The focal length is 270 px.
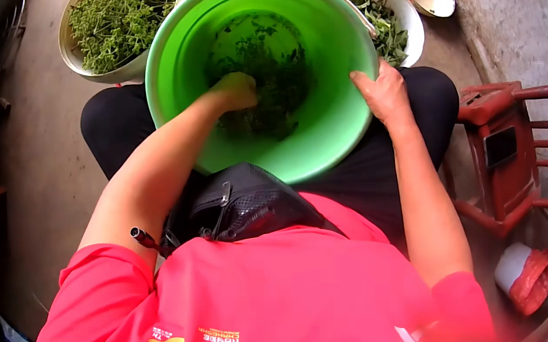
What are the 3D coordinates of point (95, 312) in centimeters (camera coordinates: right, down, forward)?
(-12.4, 9.6, 13.8)

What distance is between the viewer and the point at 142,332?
0.464ft

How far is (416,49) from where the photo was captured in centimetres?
51.8

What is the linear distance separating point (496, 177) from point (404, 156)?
1.410 ft

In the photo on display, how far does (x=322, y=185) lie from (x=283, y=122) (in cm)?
18.3

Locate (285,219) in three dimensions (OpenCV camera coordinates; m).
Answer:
(0.014, 0.057, 0.315)

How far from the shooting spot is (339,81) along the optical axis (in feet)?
1.587

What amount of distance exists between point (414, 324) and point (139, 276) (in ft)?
0.775

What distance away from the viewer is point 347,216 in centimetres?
37.2

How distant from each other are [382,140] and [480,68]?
0.724m

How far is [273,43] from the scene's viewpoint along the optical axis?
59.8 cm

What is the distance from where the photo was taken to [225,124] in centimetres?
52.8

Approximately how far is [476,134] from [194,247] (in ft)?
2.259

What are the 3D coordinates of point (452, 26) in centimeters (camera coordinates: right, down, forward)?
(63.2, -52.5, 68.8)

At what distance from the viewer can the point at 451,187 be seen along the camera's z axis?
751mm

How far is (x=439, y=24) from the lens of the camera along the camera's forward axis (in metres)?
0.699

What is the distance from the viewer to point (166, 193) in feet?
0.928

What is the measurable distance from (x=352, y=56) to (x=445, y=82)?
17.7 cm
